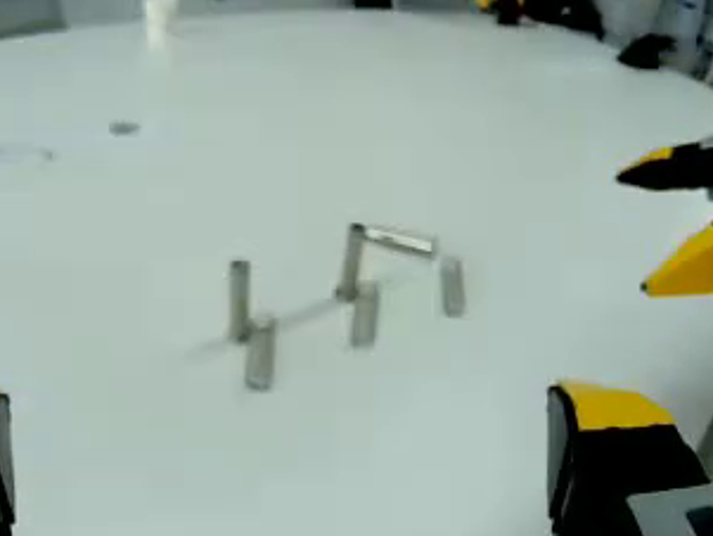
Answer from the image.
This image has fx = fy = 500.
**Question:** How far is point (181, 290) from me, looking through this camera? (Unit: inches)
**Answer:** 13.2 inches

**Question:** Is point (349, 501) more in the foreground than point (114, 88)? Yes or no?
**Answer:** yes

**Question:** Camera-wise, point (86, 24) or point (245, 387), which is closer?
**Answer:** point (245, 387)

